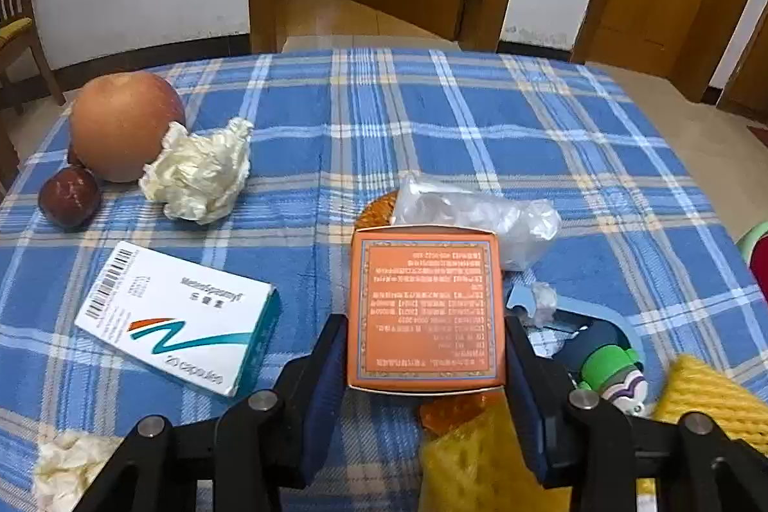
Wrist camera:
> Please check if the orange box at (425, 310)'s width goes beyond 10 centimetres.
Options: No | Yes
No
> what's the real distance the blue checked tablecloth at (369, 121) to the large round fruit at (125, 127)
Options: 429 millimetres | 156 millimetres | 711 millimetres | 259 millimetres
156 millimetres
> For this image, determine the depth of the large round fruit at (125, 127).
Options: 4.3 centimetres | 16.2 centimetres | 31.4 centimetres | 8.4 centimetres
16.2 centimetres
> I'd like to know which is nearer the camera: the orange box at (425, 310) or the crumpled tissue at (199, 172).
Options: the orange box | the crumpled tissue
the orange box
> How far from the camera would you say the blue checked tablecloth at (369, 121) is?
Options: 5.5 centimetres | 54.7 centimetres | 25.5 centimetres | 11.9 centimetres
25.5 centimetres
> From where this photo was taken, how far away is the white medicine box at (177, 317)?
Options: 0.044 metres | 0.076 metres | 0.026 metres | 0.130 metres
0.130 metres
